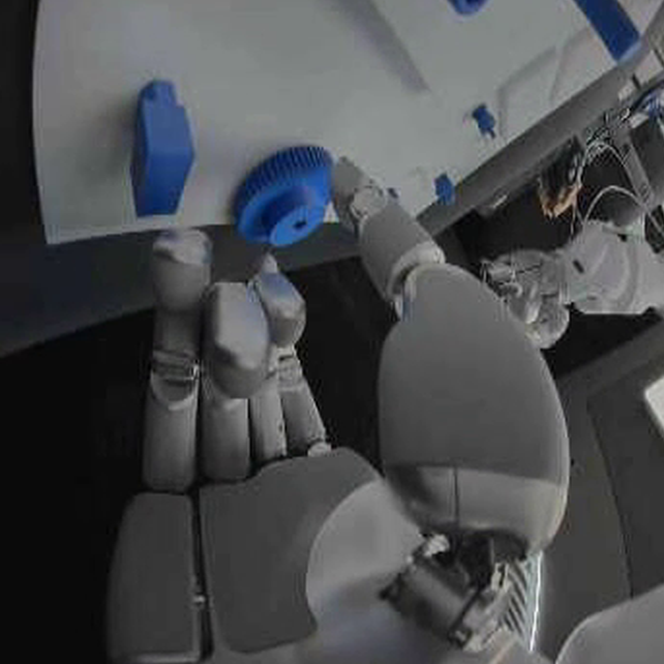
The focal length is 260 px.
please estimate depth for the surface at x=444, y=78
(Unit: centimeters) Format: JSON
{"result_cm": 10.1}
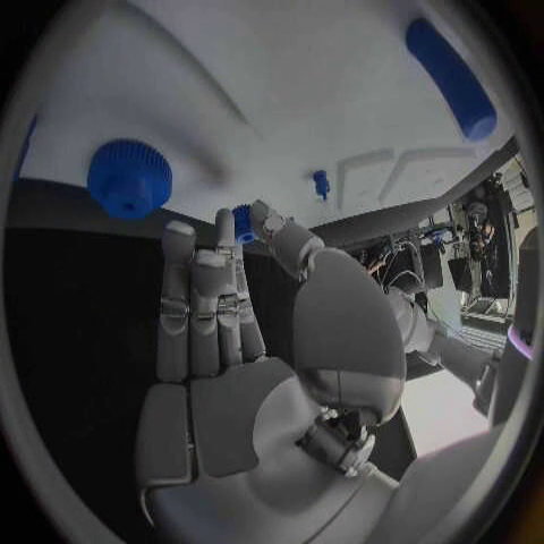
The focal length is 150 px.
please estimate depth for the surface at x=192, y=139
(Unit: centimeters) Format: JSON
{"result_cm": 7.0}
